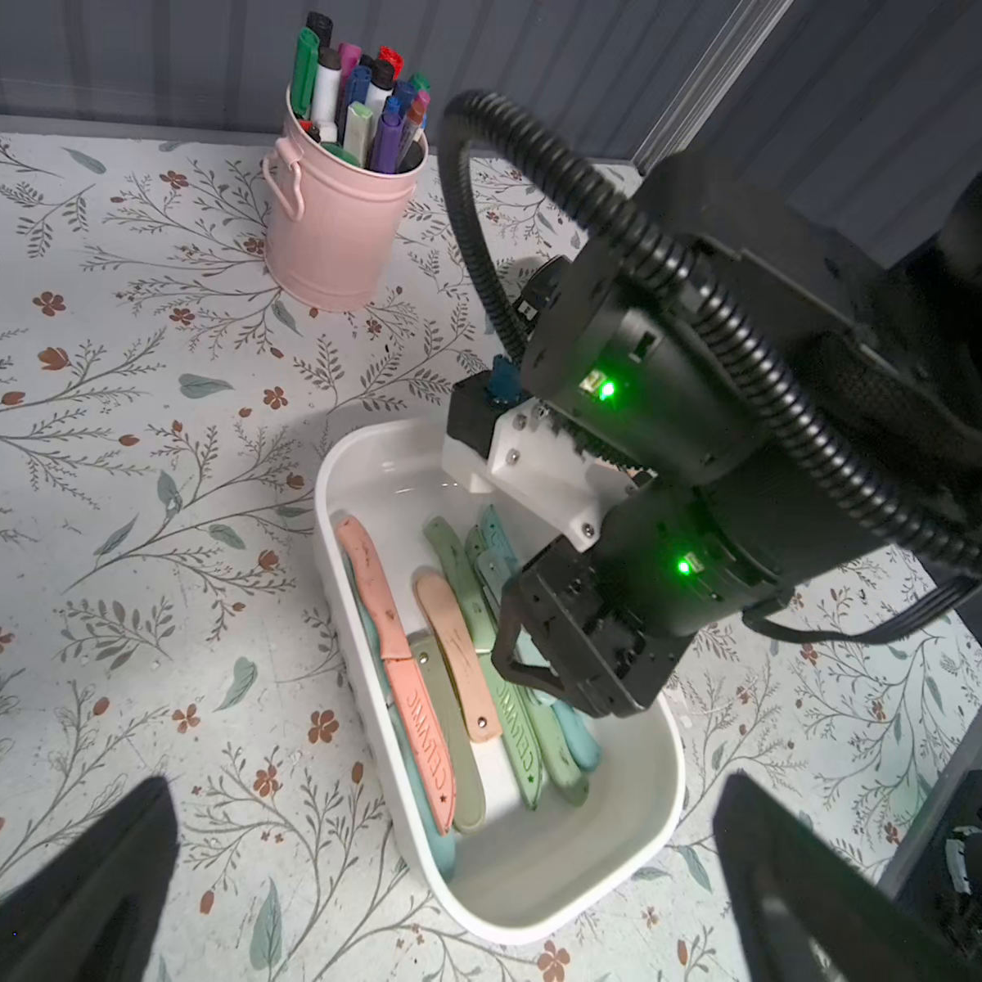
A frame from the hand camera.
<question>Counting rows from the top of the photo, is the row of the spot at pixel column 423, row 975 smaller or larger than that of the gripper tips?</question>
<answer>The row number is larger for the spot at pixel column 423, row 975.</answer>
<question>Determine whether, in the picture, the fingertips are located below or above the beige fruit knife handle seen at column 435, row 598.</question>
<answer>The fingertips appear below the beige fruit knife handle seen at column 435, row 598 in the picture.</answer>
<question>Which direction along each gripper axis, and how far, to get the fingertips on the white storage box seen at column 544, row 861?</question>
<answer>Measured from the fingertips in the tool frame, the white storage box seen at column 544, row 861 lies 2.1 inches right, 8.1 inches down and 4.4 inches forward.</answer>
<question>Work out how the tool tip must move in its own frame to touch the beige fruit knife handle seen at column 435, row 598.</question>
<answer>Shift 0.2 inches left, 4.9 inches down and 8.6 inches forward.</answer>
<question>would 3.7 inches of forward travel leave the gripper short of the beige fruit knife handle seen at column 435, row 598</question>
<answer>yep</answer>
